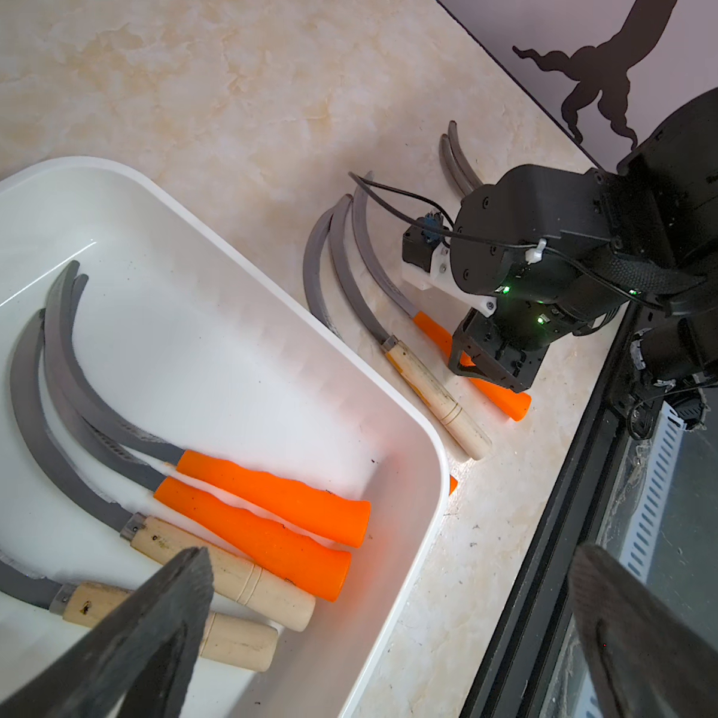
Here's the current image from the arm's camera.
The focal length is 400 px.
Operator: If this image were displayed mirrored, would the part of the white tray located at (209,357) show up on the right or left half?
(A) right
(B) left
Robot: A
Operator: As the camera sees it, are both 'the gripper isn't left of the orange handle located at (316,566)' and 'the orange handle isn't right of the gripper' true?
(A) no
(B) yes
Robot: B
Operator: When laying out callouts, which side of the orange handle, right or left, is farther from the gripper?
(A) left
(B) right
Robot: A
